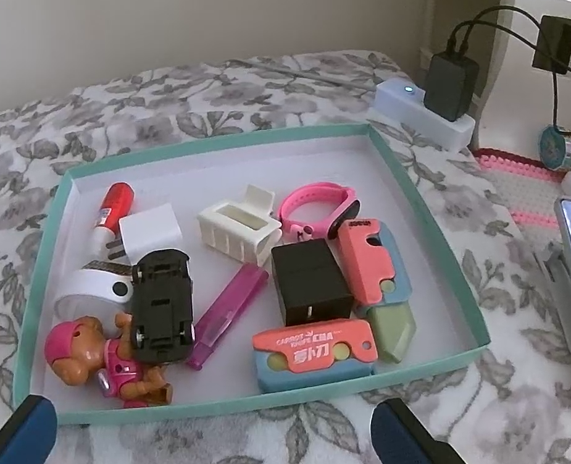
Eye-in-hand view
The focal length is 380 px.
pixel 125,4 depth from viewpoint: 18.5 inches.
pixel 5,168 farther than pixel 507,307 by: 4.5 inches.
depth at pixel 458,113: 14.0 inches.
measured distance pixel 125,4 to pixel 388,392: 23.4 inches.
